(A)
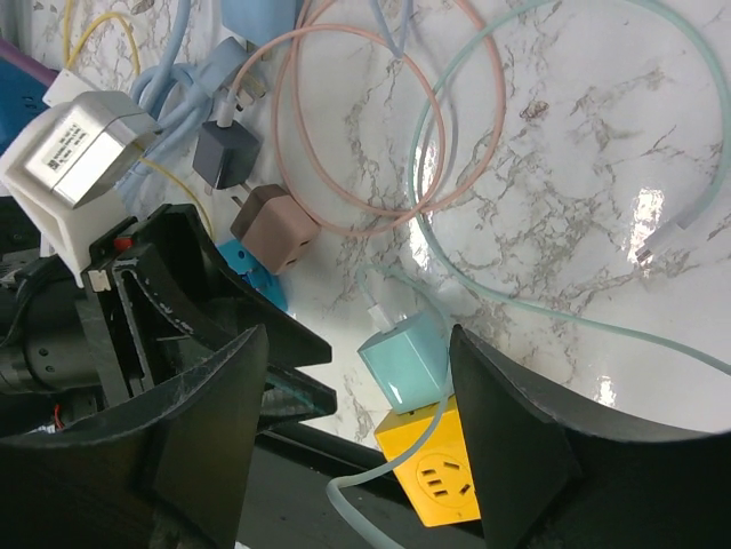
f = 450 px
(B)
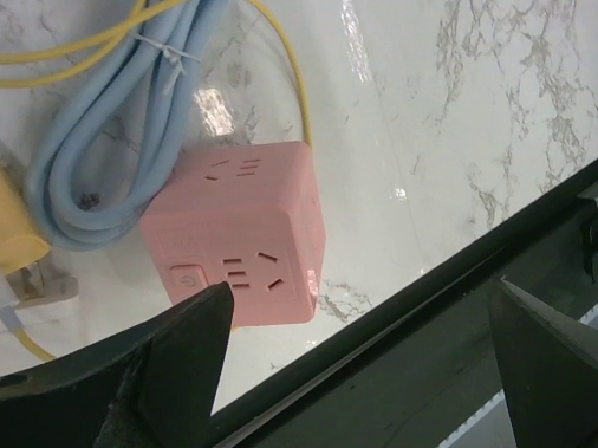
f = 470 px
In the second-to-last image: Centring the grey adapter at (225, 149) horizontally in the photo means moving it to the right.
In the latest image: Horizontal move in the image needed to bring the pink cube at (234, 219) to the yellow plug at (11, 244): left.
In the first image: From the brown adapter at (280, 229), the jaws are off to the right as seen in the photo.
